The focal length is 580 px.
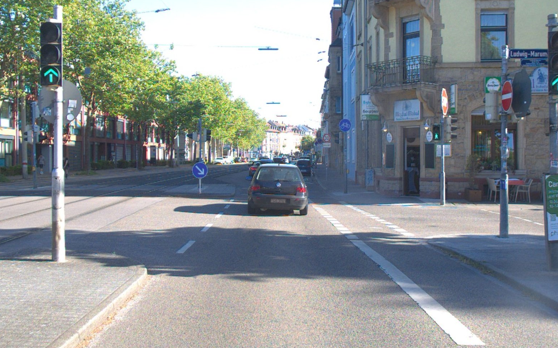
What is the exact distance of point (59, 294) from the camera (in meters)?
6.03

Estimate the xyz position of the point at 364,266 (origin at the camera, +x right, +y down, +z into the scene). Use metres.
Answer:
(1.25, 1.28, 8.48)

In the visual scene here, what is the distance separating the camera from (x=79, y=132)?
65222mm

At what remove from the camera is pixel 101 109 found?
60212mm

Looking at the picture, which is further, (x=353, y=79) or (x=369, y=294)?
(x=353, y=79)

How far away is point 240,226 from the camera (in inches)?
525

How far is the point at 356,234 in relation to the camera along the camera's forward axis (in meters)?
12.5

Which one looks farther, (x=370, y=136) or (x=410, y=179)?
(x=370, y=136)

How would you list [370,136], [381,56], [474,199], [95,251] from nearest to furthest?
[95,251], [474,199], [381,56], [370,136]

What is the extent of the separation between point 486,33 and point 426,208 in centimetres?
799

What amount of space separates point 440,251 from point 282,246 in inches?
109

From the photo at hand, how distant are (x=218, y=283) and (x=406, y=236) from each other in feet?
19.9

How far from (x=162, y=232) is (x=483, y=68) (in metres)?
15.6

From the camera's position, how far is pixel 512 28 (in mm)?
22259

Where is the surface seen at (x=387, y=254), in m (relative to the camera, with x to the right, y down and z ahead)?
(1.80, 1.28, 9.58)

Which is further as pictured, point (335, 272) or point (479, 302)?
point (335, 272)

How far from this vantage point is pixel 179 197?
22.0m

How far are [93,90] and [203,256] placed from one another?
4847cm

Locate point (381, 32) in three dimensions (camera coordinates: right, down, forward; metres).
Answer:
(4.61, -6.06, 25.79)

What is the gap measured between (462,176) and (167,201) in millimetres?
11355

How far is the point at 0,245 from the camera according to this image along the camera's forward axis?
1009 centimetres

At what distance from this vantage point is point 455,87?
21.8 m

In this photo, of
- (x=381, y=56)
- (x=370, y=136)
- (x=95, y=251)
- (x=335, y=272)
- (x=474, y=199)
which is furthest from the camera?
(x=370, y=136)
